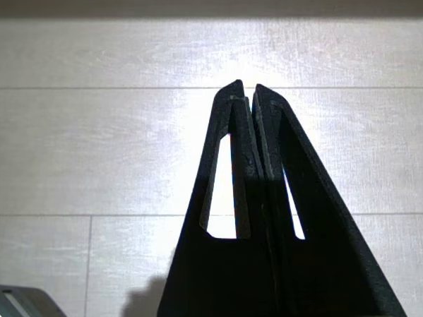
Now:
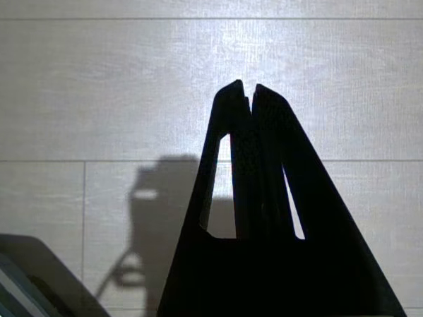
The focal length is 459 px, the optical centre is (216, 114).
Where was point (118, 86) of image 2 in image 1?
[125, 146]
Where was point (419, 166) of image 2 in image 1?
[401, 219]
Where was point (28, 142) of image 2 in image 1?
[40, 198]
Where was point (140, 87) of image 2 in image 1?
[144, 148]
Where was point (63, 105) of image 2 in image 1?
[74, 164]
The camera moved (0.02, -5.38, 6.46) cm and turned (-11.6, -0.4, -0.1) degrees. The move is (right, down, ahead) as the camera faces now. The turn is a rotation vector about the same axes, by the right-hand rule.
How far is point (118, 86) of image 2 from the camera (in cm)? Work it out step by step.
Same point in image 1: (125, 146)
Lens distortion: small
Without the rotation = (125, 146) rotated by (11.6, 0.4, 0.1) degrees = (128, 53)
Disparity in y = 53 - 86 = -33 px
Pixels from centre = 53 - 114 = -61 px
Depth = (focal length × move down - pixels from centre × move ahead) / disparity = (459 × (-5.38) - (-61) × 6.46) / (-33) = (-2469.42 - (-394.06)) / (-33) = -2075.36 / (-33) = 62.9 cm
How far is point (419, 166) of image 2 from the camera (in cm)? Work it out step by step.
Same point in image 1: (401, 219)
Lens distortion: small
Without the rotation = (401, 219) rotated by (11.6, 0.4, 0.1) degrees = (400, 125)
Disparity in y = 125 - 166 = -41 px
Pixels from centre = 125 - 114 = 11 px
Depth = (focal length × move down - pixels from centre × move ahead) / disparity = (459 × (-5.38) - 11 × 6.46) / (-41) = (-2469.42 - 71.06) / (-41) = -2540.48 / (-41) = 62.0 cm
